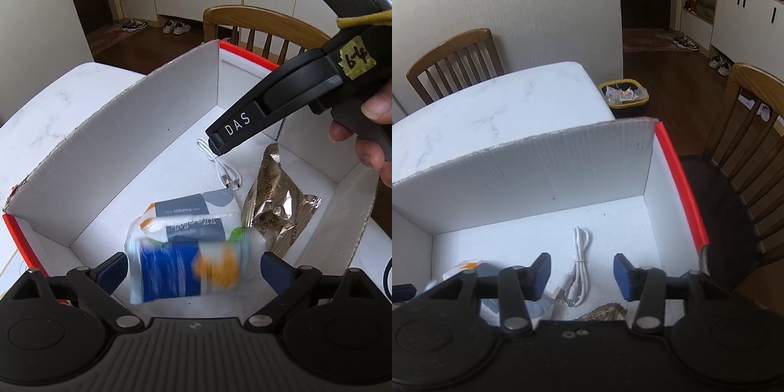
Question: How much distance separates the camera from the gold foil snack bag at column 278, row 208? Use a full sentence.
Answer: The gold foil snack bag at column 278, row 208 sits 19.2 cm from the camera.

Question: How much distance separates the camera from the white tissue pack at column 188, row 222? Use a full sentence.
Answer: The white tissue pack at column 188, row 222 sits 18.0 cm from the camera.

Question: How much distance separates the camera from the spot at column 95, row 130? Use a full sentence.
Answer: The spot at column 95, row 130 sits 17.4 cm from the camera.

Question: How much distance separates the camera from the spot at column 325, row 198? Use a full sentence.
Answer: The spot at column 325, row 198 sits 24.3 cm from the camera.

